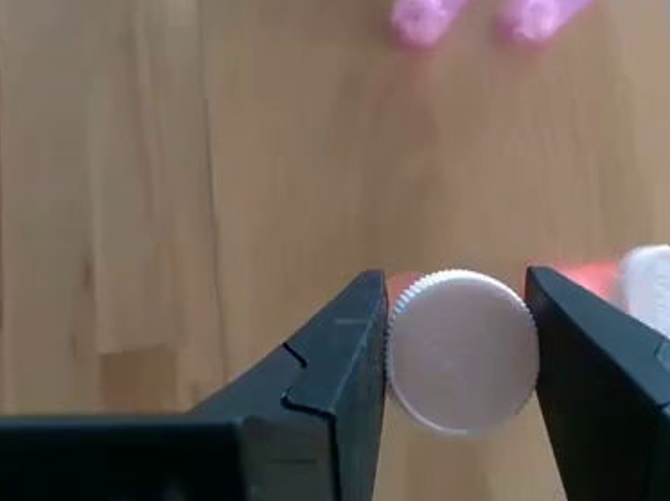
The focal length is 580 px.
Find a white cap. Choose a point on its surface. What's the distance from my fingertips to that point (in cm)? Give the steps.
Where the fingertips would meet: at (463, 291), depth ≈ 10.9 cm
White cap: at (460, 325), depth ≈ 9.3 cm
Forward = object depth - fingertip depth = 9.3 - 10.9 = -1.6 cm
Right of the fingertips ≈ -0.2 cm
Down from the fingertips ≈ 0.3 cm
Straight-line distance = √(forward² + right² + down²) = √((-1.6)² + (-0.2)² + 0.3²) = 1.6 cm
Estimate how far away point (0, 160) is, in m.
0.309
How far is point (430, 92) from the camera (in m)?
0.216
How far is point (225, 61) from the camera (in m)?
0.200
